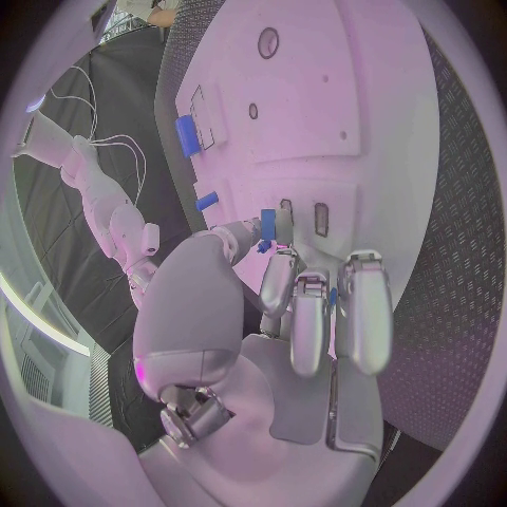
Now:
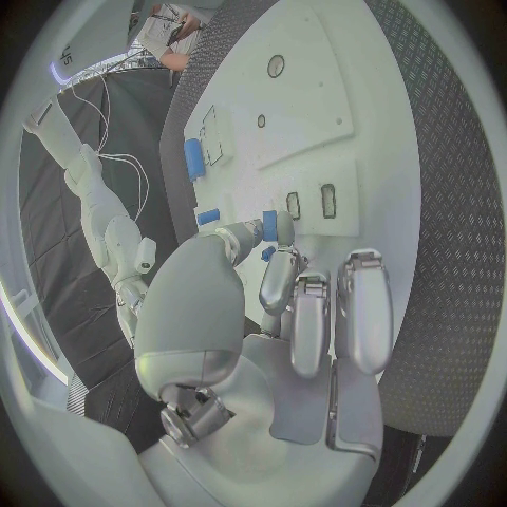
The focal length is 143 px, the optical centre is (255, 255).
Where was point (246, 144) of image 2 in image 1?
[239, 132]
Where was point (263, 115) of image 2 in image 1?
[255, 105]
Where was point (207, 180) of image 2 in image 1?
[204, 158]
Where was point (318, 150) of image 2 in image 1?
[316, 159]
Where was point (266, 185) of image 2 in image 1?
[261, 181]
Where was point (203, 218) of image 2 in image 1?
[201, 202]
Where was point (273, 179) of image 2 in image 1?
[267, 176]
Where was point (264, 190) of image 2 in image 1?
[259, 186]
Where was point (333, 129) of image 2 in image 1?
[335, 143]
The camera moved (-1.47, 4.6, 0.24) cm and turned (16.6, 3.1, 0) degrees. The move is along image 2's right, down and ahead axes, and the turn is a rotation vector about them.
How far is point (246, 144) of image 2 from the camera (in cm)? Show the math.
In image 1: (239, 132)
Lens distortion: too large to triangulate
Estimated depth ≈ 16.0 cm
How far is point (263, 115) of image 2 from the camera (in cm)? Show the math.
In image 1: (255, 105)
Lens distortion: small
With the camera's turn undone = (255, 105) rotated by (-16.6, -3.1, 0) degrees = (248, 173)
Disparity in y = 173 − 115 = 58 px
Pixels from centre = 173 − 255 = -82 px
Depth = (focal length × move down − pixels from centre × move ahead) ÷ disparity = (143 × 4.6 − (-82) × 0.24) ÷ 58 = (657.8 − (-19.68)) ÷ 58 = 677.48 ÷ 58 = 11.7 cm
